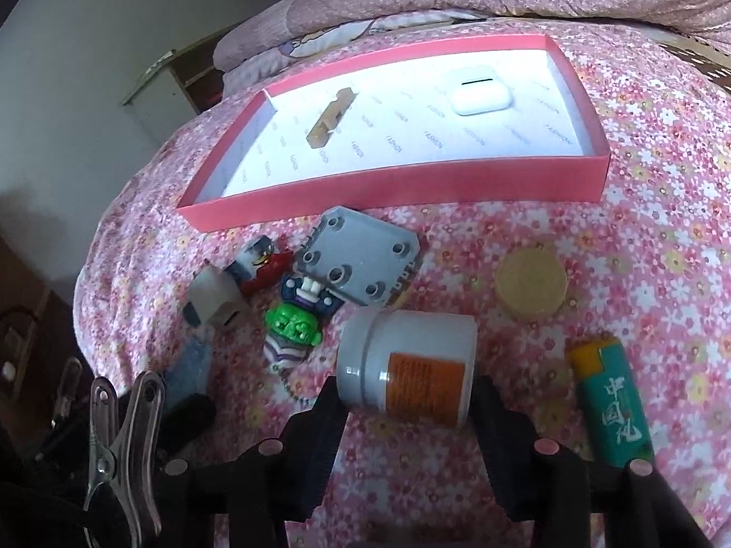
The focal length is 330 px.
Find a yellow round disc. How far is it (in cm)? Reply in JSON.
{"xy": [531, 283], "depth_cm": 13.0}
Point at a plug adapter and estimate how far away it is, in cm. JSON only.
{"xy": [218, 297], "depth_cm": 15.7}
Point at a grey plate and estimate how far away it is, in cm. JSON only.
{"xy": [357, 262], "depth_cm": 16.5}
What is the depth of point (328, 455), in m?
0.085
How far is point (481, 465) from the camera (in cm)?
11.5
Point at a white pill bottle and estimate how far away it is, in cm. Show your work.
Position in the image: (411, 363)
Edge pixels: (338, 356), (473, 373)
Apparent size = sqrt((473 - 338)^2 + (373 - 356)^2) = 136 px
Actual size: about 4.3 cm
Depth = focal length * actual size / apparent size = 330 * 4.3 / 136 = 10.4 cm
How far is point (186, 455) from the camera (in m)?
0.143
